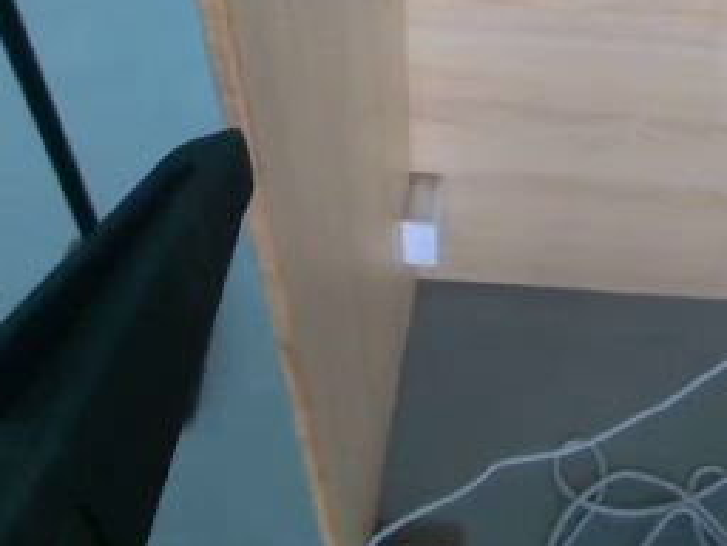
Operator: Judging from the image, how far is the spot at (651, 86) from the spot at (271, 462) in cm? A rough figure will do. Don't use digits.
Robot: sixty centimetres
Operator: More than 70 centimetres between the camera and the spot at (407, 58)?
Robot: yes
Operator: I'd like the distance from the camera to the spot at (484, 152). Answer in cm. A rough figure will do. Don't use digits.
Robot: one hundred eight centimetres
